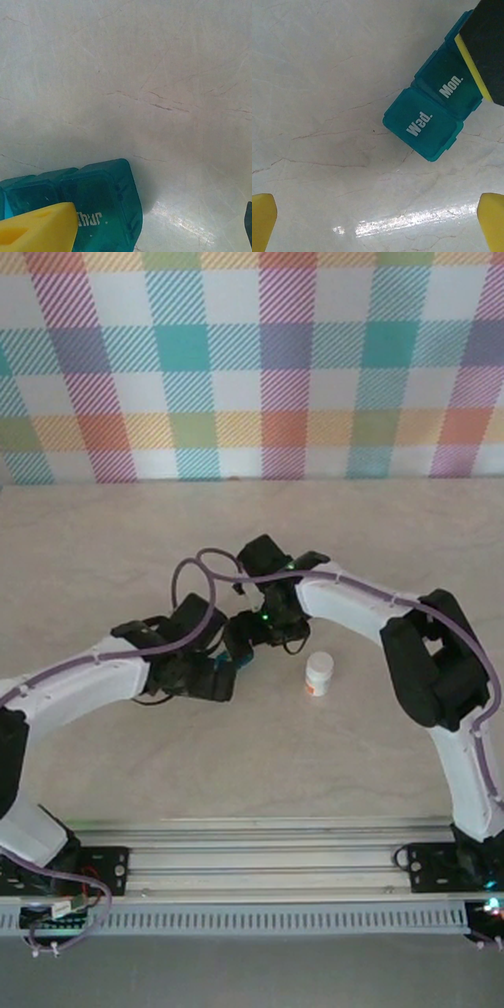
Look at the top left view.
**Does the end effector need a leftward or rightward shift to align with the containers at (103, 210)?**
I'd say left.

